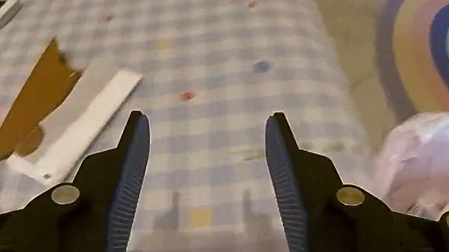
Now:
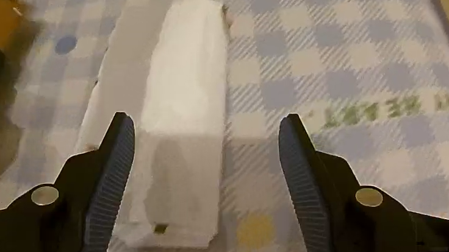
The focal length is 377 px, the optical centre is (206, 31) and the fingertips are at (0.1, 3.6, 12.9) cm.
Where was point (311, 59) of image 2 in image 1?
[241, 120]
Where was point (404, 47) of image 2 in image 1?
[307, 111]
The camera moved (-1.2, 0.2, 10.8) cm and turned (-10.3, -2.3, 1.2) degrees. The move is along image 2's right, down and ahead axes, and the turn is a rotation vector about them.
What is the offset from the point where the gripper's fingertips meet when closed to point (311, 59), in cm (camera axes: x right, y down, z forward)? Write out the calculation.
In image 1: (241, 120)
Lens distortion: small
Without the rotation = (241, 120) rotated by (10.3, 2.3, -1.2) degrees = (256, 50)
Disparity in x = 256 - 311 = -55 px
Pixels from centre = 256 - 206 = 50 px
Depth = (focal length × move right - pixels from centre × move ahead) / disparity = (377 × (-1.2) - 50 × 10.8) / (-55) = (-452.4 - 540) / (-55) = -992.4 / (-55) = 18.0 cm
Right of the camera ≈ 5.2 cm
Down from the camera ≈ 1.4 cm
From the fingertips = (right, down, depth) - fingertips = (5.2, 1.4, 18.0) - (0.1, 3.6, 12.9) = (5.1, -2.2, 5.1) cm
Between the fingers? no
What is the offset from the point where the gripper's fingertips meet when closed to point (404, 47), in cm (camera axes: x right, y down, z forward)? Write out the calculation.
In image 1: (307, 111)
Lens distortion: too large to triangulate
Estimated depth ≈ 17.5 cm
Right of the camera ≈ 10.2 cm
Down from the camera ≈ 0.8 cm
From the fingertips = (right, down, depth) - fingertips = (10.2, 0.8, 17.5) - (0.1, 3.6, 12.9) = (10.1, -2.8, 4.6) cm
Between the fingers? no
